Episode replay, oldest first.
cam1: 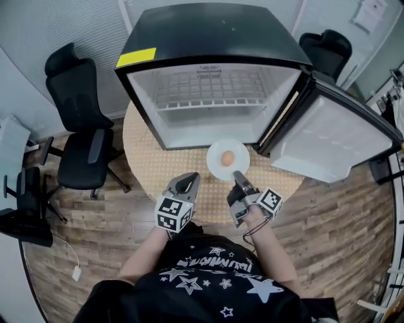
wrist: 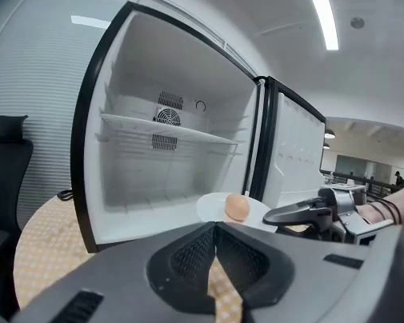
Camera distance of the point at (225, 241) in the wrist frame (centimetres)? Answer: 6.9 centimeters.
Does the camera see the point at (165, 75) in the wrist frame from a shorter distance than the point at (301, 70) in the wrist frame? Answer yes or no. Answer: Yes.
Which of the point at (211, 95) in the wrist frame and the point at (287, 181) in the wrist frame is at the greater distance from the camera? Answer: The point at (211, 95) in the wrist frame.
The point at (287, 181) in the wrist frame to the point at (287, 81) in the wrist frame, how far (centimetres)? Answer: 333.8 centimeters.
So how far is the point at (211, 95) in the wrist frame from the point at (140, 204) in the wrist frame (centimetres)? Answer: 44.3 centimeters.
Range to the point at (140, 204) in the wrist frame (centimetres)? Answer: 30.6 centimeters.
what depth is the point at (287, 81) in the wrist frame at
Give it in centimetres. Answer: 227.2 centimeters.
